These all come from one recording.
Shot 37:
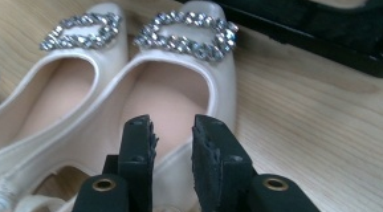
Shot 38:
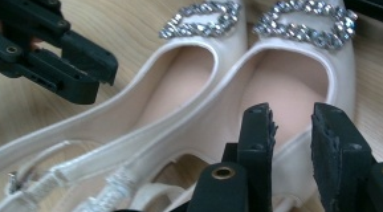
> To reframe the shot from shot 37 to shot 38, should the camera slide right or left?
left
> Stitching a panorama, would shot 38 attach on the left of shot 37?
yes
